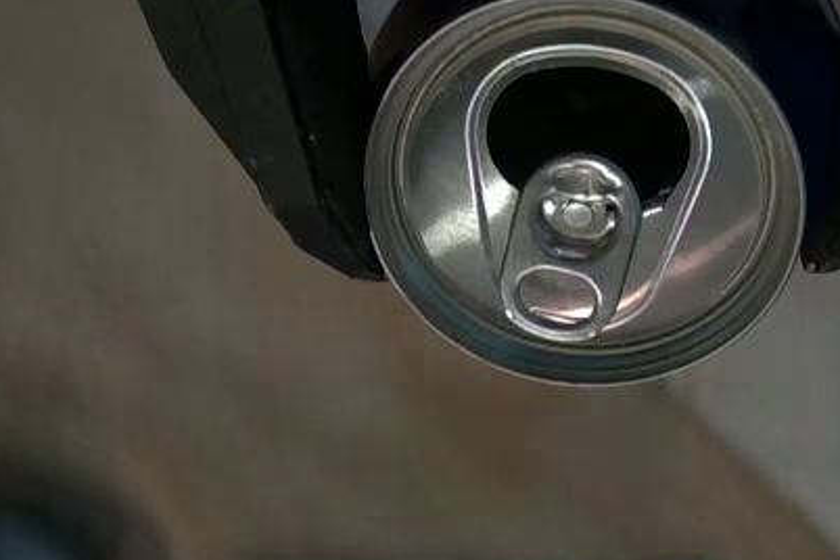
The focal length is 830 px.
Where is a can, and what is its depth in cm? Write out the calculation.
Location: (611, 72)
Endpoints: (384, 96), (828, 128)
Size in the image = √((828 - 384)² + (128 - 96)²) = 445 px
Real size ≈ 4.4 cm
Depth = focal length · real size / size in the image = 830 · 4.4 / 445 = 8.2 cm
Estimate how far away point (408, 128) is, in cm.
8.4
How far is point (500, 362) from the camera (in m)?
0.101
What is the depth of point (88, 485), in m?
0.337
